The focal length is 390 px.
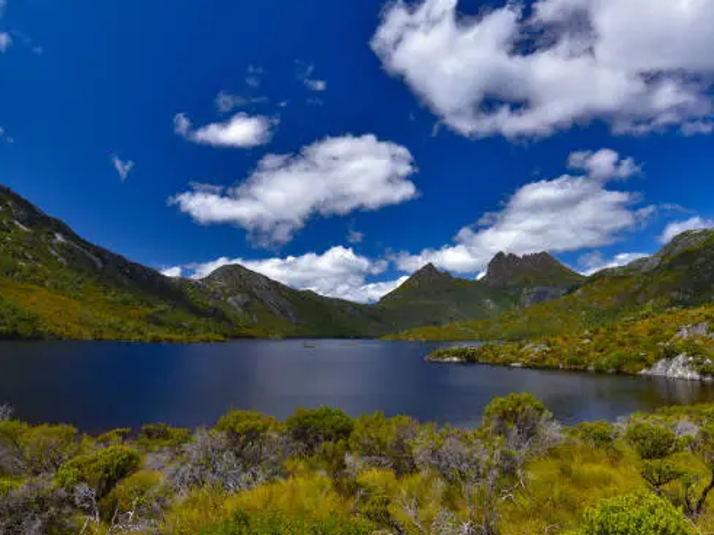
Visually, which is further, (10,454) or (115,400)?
(115,400)

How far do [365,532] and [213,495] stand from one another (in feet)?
18.4

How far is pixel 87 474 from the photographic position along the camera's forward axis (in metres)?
13.5

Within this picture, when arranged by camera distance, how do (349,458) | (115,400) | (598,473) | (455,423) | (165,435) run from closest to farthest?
(598,473), (349,458), (165,435), (455,423), (115,400)

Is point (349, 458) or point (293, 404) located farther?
point (293, 404)

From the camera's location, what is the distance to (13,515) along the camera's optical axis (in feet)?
34.7

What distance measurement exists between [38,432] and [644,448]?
3261cm

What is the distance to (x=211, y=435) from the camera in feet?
63.9

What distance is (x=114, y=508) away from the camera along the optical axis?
1318 centimetres

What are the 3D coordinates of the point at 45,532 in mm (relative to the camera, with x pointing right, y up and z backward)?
(-8394, -7226, -11085)

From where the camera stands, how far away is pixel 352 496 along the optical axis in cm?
1311

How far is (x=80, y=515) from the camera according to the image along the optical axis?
38.5 ft

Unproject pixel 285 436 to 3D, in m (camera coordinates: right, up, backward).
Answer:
(-3.81, -9.32, -21.51)

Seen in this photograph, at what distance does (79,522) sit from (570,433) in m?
26.4

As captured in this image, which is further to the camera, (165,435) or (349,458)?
(165,435)

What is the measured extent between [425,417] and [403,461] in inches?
1487

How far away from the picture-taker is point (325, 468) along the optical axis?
715 inches

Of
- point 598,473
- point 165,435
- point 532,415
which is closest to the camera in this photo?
point 598,473

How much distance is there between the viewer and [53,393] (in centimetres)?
6120

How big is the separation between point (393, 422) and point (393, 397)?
5049cm

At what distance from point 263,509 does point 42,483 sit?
8123 mm

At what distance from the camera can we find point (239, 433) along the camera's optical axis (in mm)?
19641

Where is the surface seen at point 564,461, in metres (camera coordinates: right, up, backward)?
(8.66, -8.07, -15.65)
